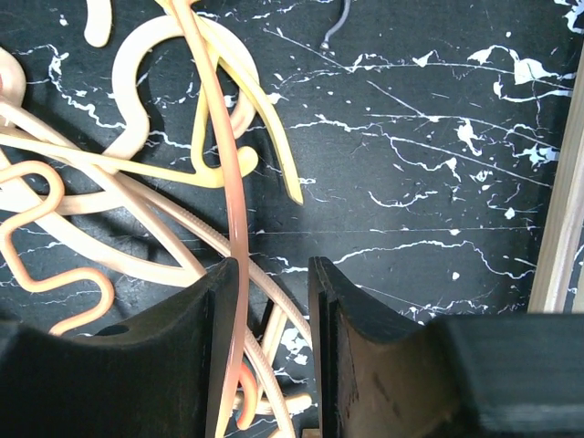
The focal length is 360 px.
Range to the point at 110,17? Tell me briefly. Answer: Roughly 6.5 inches.
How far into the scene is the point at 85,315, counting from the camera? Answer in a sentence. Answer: It's roughly 7.2 inches from the lens.
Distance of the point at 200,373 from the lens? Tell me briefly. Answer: Approximately 3.3 inches.
